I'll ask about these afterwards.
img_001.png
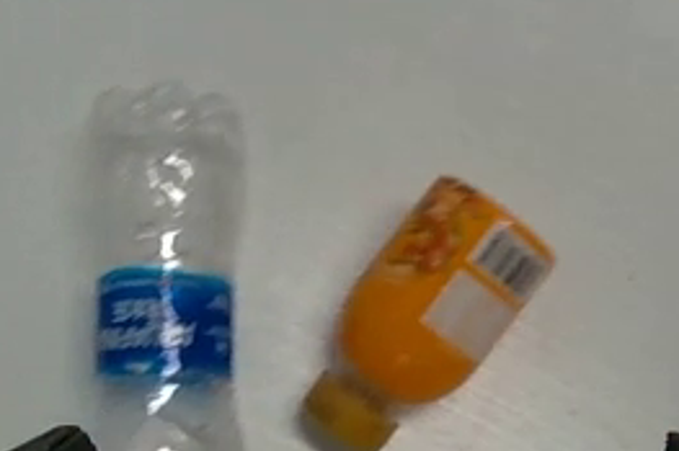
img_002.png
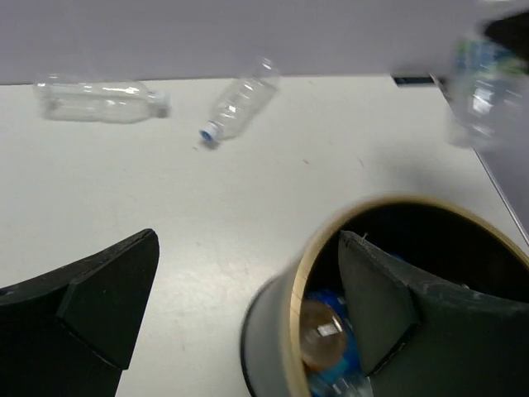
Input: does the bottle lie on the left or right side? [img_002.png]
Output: Left
